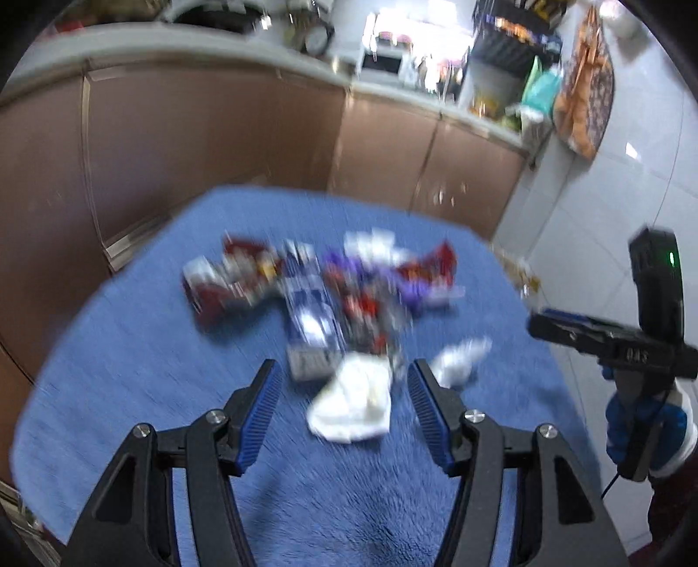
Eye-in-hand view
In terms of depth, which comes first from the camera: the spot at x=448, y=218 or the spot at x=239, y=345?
It looks like the spot at x=239, y=345 is nearer.
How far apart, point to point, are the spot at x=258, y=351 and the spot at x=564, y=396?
Estimated: 37.2 cm.
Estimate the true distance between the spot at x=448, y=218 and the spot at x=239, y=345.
I'd say 125.5 cm.
